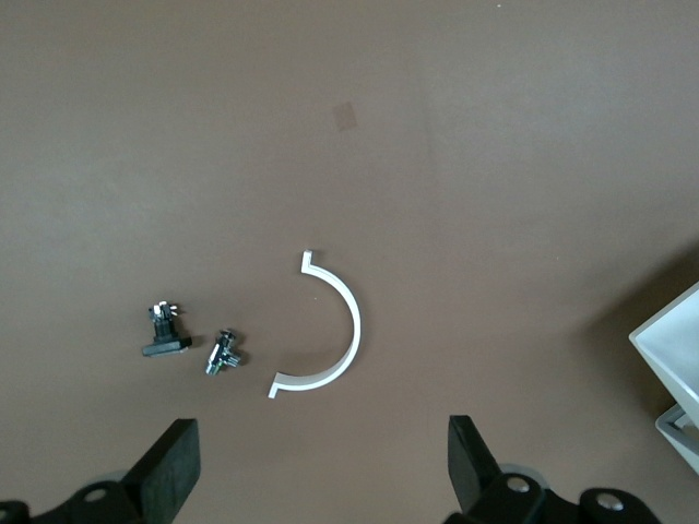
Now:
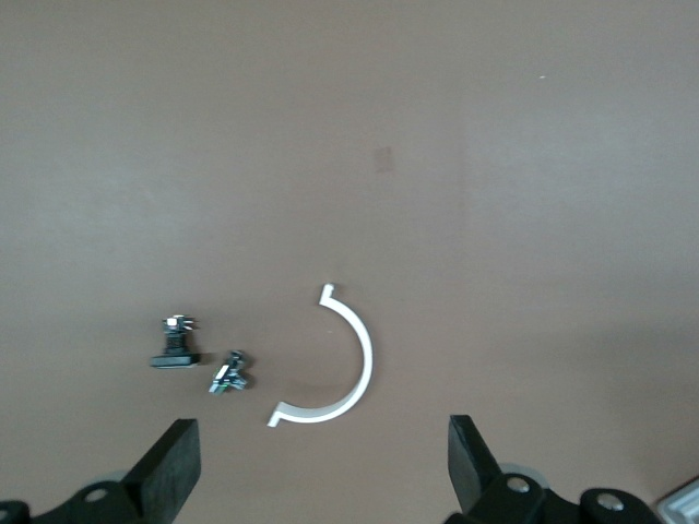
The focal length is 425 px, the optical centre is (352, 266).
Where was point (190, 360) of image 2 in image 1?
[181, 345]
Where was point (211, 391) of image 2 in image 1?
[207, 372]
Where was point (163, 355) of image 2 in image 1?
[154, 343]
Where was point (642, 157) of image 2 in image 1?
[611, 79]
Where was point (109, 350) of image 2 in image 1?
[100, 346]
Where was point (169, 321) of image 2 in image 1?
[155, 309]
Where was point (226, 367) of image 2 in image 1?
[218, 346]
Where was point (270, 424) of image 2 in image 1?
[269, 395]
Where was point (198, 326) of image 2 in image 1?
[184, 311]
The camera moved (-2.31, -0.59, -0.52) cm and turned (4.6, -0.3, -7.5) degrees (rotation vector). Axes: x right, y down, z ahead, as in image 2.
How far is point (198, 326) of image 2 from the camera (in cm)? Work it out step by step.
In image 1: (184, 311)
Lens distortion: small
Without the rotation = (184, 311) rotated by (-4.6, 0.3, 7.5) degrees = (178, 323)
Parallax in x = 178 − 198 = -20 px
Pixels from centre = 178 − 352 = -174 px
Depth = (focal length × move right − pixels from centre × move ahead) / parallax = (425 × (-2.31) − (-174) × (-0.52)) / (-20) = (-981.75 − 90.48) / (-20) = -1072.23 / (-20) = 53.6 cm
